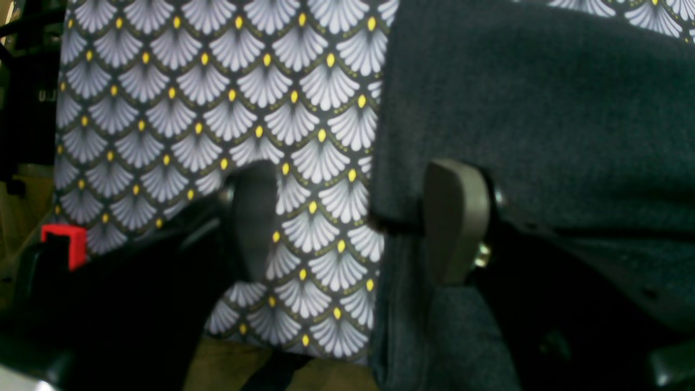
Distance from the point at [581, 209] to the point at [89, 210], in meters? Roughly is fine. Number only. 0.29
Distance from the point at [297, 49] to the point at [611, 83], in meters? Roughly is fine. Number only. 0.16
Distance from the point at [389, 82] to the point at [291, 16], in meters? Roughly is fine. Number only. 0.07
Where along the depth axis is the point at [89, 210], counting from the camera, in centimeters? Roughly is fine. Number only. 19
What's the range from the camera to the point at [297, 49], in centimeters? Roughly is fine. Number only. 16
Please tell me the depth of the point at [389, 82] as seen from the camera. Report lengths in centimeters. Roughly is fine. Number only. 15
